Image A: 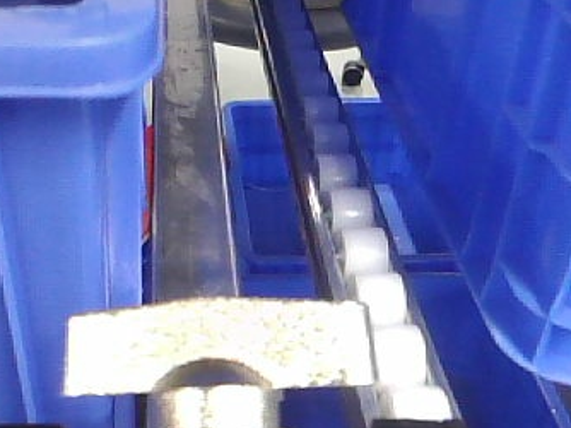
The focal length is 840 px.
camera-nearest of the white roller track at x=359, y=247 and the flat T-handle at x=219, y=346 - The flat T-handle
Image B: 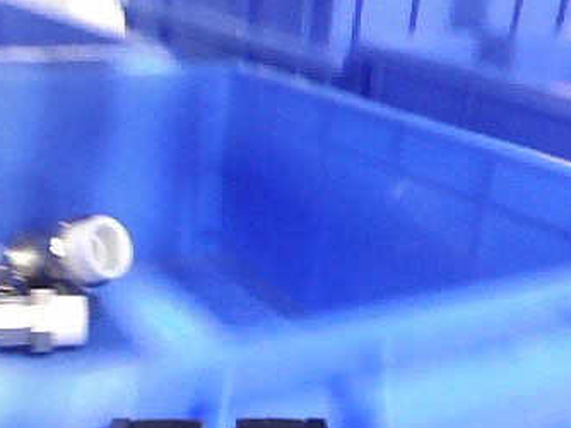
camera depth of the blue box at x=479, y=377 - 26.8 centimeters
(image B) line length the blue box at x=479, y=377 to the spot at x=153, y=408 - 11.3 centimeters
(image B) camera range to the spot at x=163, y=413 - 20.7 centimeters
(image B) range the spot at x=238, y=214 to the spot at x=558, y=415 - 38.6 centimeters
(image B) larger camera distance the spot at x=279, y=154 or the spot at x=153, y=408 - The spot at x=279, y=154
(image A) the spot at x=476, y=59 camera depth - 39.3 centimeters
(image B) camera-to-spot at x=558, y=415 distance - 30.0 centimeters
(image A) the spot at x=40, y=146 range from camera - 20.8 centimeters
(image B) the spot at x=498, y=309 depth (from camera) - 25.9 centimeters
